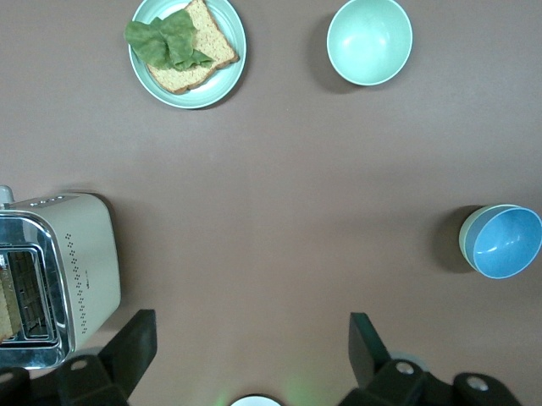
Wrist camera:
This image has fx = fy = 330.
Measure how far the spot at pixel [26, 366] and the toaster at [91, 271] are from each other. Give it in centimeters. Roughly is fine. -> Looks like 17 centimeters.
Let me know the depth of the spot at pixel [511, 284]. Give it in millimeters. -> 653 millimeters, roughly.
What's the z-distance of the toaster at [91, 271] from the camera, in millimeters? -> I'd say 545 millimeters.
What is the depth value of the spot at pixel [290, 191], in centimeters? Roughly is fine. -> About 62 centimeters.
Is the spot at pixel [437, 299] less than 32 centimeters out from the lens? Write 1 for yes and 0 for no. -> 0
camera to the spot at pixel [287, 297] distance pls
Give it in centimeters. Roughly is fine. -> Around 66 centimeters.
